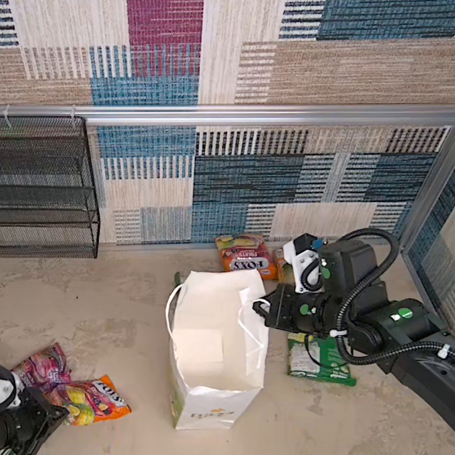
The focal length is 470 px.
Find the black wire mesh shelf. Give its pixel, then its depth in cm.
(4, 189), 113.5 cm
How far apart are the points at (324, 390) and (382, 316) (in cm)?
46.7
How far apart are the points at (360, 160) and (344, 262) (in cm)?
62.9
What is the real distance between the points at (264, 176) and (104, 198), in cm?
39.2
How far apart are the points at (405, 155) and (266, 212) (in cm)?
33.7
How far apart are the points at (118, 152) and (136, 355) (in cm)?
45.7
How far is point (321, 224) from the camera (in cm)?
125.5
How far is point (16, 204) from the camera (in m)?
1.173
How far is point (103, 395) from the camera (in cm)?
90.9
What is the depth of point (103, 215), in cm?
119.0
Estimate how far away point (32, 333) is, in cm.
107.1
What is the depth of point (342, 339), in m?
0.579
